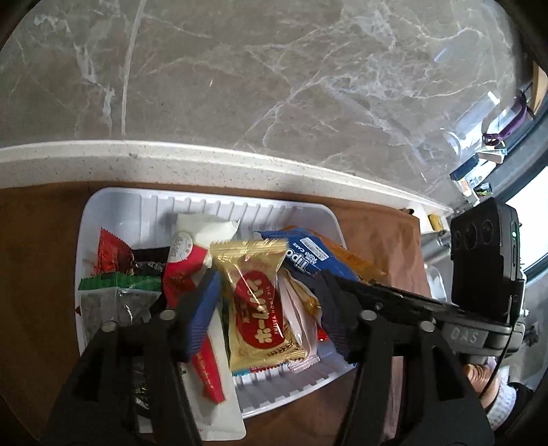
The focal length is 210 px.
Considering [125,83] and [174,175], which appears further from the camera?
[174,175]

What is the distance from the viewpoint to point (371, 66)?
0.125 metres

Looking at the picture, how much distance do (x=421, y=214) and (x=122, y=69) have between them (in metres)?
0.762

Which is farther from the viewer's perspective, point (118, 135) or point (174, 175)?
point (174, 175)

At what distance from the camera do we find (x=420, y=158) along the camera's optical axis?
276 mm

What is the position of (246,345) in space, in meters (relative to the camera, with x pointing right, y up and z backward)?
(-0.014, -0.076, -0.112)

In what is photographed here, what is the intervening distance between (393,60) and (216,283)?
0.216 m

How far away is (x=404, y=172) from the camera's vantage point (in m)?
0.309

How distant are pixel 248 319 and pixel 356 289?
0.068m

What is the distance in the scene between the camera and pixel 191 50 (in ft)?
0.307

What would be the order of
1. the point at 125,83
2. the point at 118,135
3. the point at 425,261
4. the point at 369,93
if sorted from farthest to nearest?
1. the point at 425,261
2. the point at 369,93
3. the point at 118,135
4. the point at 125,83

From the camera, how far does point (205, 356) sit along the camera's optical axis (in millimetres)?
99

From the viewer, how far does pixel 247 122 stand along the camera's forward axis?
164 mm

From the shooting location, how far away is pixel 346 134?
20.2 centimetres

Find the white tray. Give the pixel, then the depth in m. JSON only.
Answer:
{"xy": [113, 205], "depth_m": 0.146}

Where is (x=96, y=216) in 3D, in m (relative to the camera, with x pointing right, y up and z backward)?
(-0.141, 0.003, -0.131)

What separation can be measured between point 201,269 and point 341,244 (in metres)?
0.178

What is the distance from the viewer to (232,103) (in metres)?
0.143
